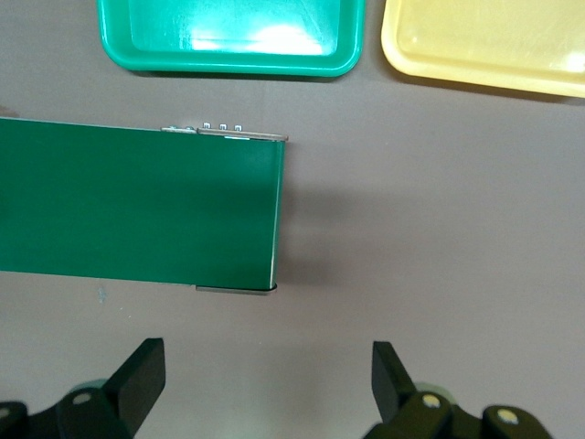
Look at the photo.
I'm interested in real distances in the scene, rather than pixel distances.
- From point 98,380, how far is point 25,56? A rough figure will do.
- About 16 inches, straight-line.
- Which one is more distant from the lens: point 371,68 or point 98,380?
- Point 98,380 is more distant.
- What's the depth to point 196,170? A rough figure will do.
- The camera is 13 inches from point 196,170.
